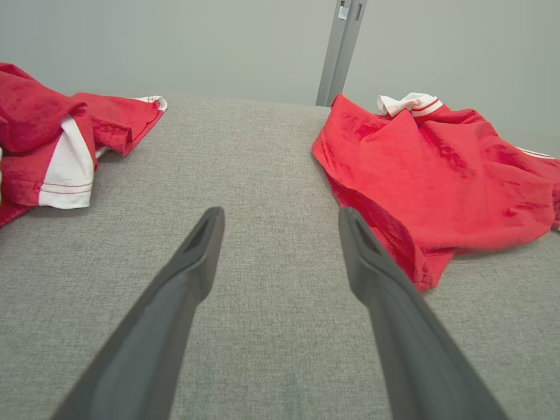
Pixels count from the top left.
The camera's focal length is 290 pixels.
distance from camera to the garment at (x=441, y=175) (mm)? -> 313mm.
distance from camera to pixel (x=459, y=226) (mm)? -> 256mm.
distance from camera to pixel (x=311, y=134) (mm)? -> 363mm.
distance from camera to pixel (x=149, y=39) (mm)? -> 636mm.
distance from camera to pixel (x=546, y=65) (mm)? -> 778mm.
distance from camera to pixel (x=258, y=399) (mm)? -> 156mm.
